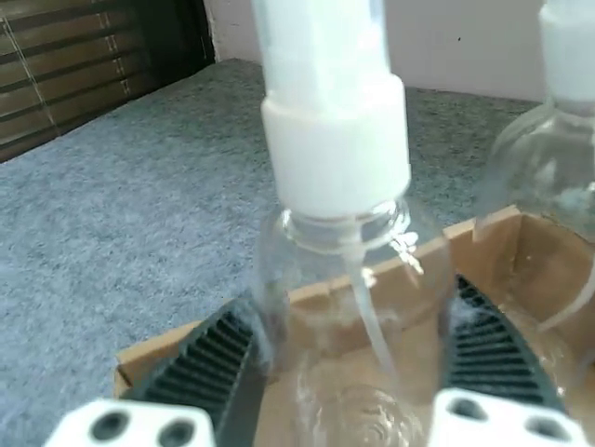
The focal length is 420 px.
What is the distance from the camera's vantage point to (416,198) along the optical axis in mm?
234

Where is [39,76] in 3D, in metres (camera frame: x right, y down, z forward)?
(-0.228, -0.130, 0.373)

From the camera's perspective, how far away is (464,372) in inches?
3.43

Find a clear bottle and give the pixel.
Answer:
[344, 262]

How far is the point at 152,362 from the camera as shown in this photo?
0.422ft

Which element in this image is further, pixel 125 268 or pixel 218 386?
pixel 125 268

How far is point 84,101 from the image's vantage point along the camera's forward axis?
0.407 metres

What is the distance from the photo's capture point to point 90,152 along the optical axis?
0.330m

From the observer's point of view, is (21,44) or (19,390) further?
(21,44)

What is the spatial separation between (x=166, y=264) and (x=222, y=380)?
139 mm

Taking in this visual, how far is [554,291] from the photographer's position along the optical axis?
0.482 ft

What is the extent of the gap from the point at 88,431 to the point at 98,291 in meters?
0.153

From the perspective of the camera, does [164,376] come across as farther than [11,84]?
No

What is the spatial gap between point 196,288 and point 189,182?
9.9cm

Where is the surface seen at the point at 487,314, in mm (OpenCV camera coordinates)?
(47, 22, 104)

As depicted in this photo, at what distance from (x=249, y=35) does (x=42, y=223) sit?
0.270 m

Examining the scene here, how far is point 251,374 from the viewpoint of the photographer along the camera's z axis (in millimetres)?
99

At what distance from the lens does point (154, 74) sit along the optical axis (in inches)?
17.62
